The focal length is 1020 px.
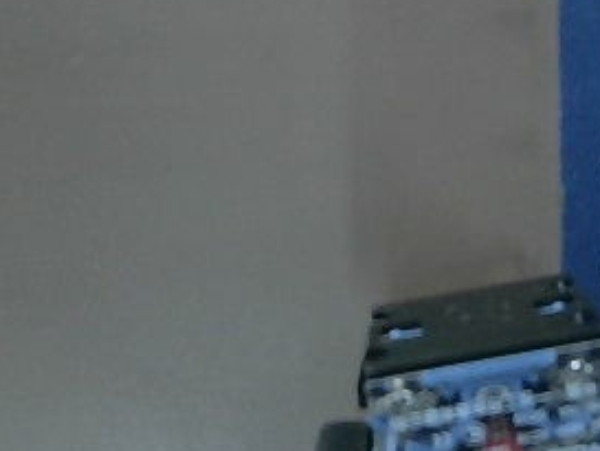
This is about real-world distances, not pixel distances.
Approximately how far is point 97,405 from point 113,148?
45 mm

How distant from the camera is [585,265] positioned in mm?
164

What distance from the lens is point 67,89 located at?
172 mm

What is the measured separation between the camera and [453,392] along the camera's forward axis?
0.14 meters

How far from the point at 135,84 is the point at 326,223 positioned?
0.127ft

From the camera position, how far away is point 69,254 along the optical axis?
0.586ft

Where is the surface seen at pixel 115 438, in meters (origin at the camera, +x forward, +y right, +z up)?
(0.185, -0.031, -0.036)

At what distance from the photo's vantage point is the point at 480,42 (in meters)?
0.16

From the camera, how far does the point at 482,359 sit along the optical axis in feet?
0.44

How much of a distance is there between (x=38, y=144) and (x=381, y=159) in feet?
0.19

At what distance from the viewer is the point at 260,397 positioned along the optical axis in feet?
0.59

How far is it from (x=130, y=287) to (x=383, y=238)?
44 millimetres

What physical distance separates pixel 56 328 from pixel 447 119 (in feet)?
0.25

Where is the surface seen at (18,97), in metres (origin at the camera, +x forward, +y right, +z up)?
(0.174, -0.046, 0.021)

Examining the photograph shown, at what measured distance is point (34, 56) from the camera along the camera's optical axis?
17.2cm

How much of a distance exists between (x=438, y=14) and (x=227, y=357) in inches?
2.66

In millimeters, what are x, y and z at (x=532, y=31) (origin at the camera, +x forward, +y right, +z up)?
(157, 37, 31)

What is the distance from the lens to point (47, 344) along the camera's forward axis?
0.18 m
